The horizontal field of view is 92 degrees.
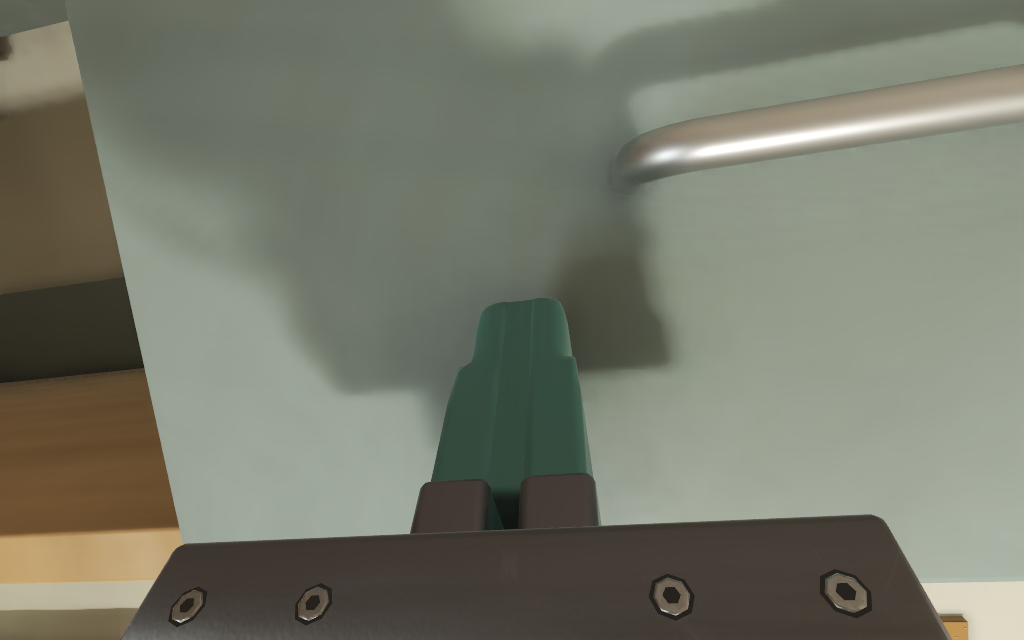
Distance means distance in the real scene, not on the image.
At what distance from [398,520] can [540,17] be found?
0.485ft

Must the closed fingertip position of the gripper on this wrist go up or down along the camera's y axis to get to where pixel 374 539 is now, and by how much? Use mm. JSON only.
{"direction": "down", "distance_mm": 20}

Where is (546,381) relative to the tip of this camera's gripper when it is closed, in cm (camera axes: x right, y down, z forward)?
(0.1, 0.2, -3.6)

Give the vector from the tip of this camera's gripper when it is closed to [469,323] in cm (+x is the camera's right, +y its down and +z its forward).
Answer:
(-1.8, -0.9, 1.1)

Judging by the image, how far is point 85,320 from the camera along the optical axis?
932 mm

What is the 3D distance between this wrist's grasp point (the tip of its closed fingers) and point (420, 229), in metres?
0.048

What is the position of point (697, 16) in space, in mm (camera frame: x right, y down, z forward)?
(46, -75, 123)

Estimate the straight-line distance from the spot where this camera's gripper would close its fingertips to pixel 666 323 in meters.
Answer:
0.037

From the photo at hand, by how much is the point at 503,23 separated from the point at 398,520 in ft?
0.474

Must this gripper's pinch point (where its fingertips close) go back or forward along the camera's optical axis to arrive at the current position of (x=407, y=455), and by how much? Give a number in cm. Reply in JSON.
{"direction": "forward", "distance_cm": 2.0}

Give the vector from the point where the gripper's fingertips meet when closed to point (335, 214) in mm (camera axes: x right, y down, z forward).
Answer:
(-56, -40, 13)

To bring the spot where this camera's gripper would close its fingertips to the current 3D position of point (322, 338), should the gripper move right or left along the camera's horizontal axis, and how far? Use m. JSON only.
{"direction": "left", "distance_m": 0.062}

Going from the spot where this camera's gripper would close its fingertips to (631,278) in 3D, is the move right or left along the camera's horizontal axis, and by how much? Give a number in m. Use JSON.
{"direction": "right", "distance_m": 0.027}

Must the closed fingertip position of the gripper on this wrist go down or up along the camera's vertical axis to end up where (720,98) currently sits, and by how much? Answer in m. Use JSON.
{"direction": "up", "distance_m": 0.065}

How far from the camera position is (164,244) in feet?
0.502

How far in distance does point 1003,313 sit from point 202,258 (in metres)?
0.216

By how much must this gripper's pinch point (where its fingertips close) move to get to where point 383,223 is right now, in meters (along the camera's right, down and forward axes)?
(-0.042, -0.037, 0.011)

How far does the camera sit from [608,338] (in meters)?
0.137

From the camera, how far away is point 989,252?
0.121 m

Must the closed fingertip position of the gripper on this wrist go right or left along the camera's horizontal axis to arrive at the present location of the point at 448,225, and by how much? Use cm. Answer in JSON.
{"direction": "left", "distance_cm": 2.3}
